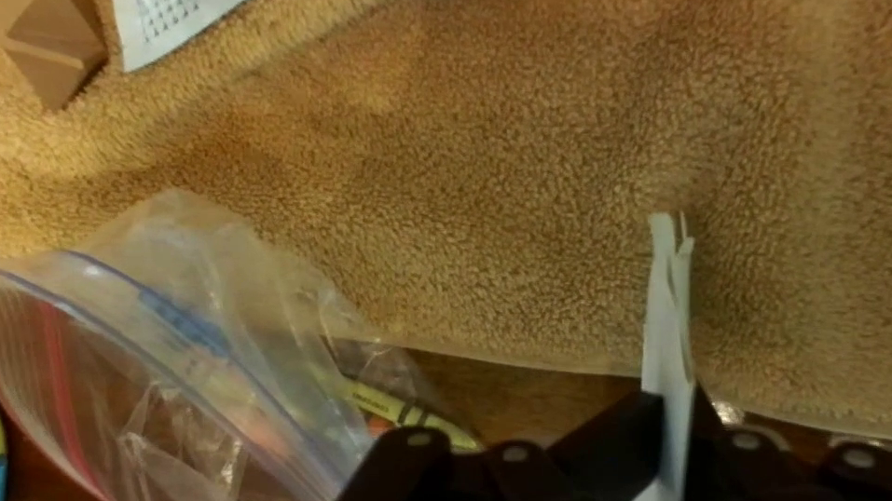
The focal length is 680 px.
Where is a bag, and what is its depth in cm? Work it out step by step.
Location: (182, 381)
Endpoints: (86, 487), (299, 261)
Size in pixels = sqrt((299 - 86)**2 + (487 - 261)**2) = 311 px
Physical size ~ 8.4 cm
Depth = focal length * physical size / size in pixels = 680 * 8.4 / 311 = 18.4 cm
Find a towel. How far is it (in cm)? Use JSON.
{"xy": [447, 131], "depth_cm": 21.5}
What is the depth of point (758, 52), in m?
0.198
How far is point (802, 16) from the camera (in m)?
0.194
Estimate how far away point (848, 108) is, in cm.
19.7
